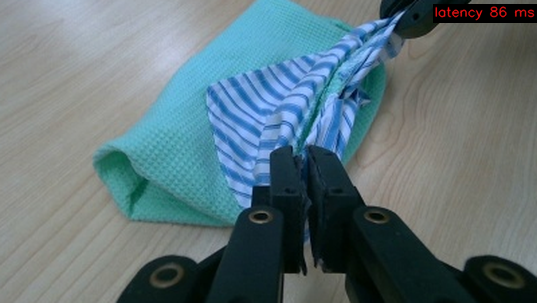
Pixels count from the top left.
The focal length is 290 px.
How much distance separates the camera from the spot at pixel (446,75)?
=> 19.0 centimetres
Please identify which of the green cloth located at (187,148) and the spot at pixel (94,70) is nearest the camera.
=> the green cloth located at (187,148)
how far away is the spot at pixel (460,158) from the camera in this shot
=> 15.7 centimetres
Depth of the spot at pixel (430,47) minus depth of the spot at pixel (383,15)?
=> 5.9 centimetres
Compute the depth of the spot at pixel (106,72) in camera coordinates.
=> 21.2 centimetres
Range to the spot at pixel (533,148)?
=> 15.8 centimetres
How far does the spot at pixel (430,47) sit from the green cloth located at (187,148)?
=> 18.2 centimetres
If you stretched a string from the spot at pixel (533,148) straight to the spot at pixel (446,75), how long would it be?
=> 6.5 centimetres
